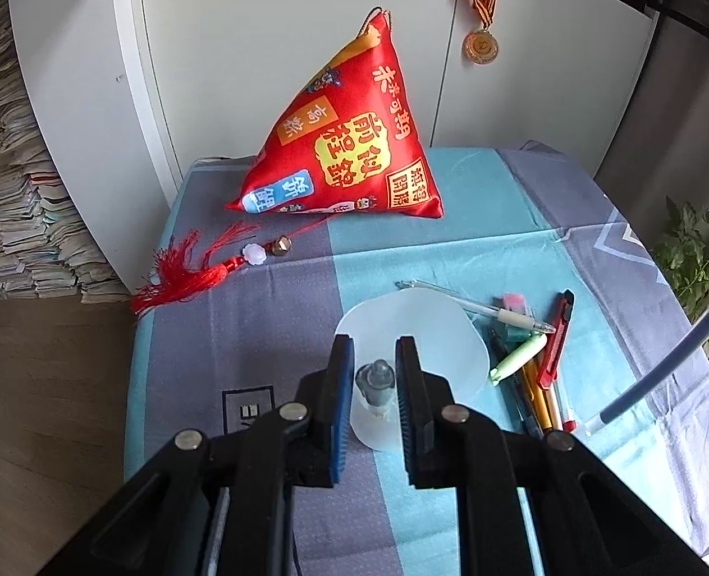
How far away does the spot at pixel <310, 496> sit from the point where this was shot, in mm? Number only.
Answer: 196
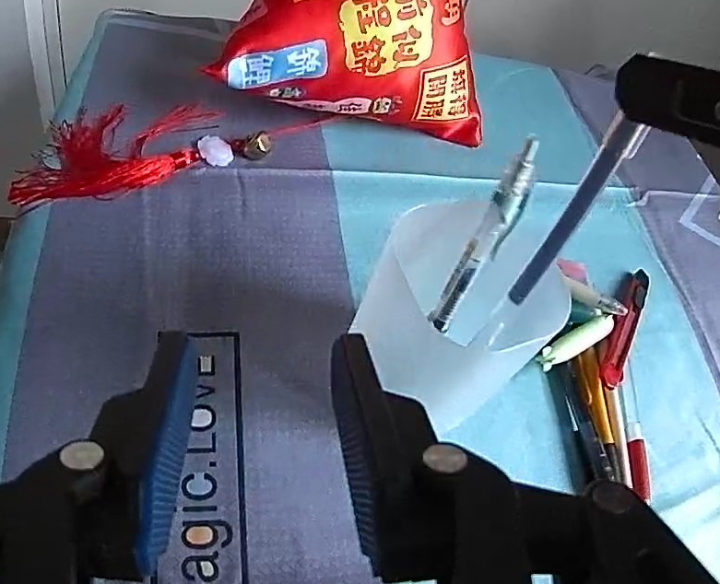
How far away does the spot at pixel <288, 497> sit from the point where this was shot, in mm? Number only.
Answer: 234
